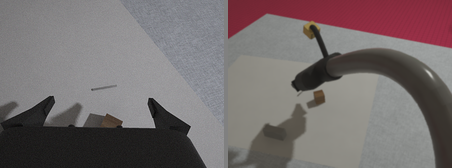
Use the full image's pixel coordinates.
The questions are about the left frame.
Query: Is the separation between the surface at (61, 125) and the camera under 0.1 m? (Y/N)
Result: N.
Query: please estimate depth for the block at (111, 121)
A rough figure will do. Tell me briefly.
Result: The block at (111, 121) sits about 0.21 m away.
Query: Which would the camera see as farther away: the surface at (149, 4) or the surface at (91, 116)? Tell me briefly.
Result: I'd go with the surface at (149, 4).
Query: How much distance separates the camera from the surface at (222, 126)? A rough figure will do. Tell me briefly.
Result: Somewhere near 0.26 m.
